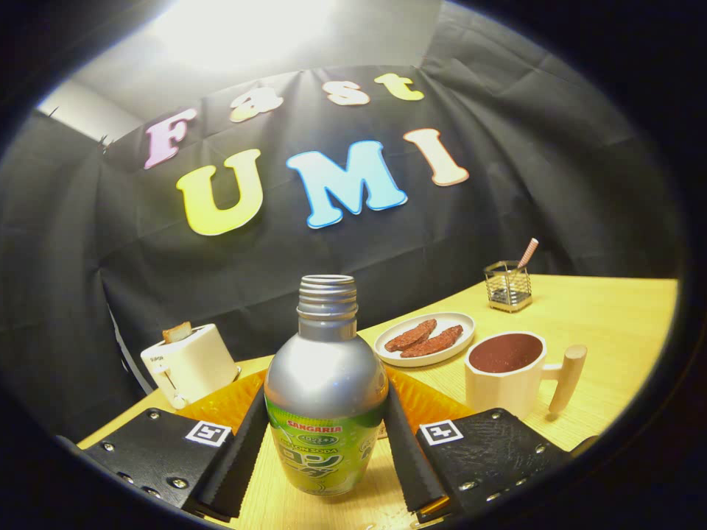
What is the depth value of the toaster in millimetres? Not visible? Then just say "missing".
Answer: 320
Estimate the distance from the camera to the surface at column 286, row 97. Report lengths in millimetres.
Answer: 722
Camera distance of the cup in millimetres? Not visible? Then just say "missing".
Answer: 145
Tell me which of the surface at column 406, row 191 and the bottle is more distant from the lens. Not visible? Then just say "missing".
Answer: surface at column 406, row 191
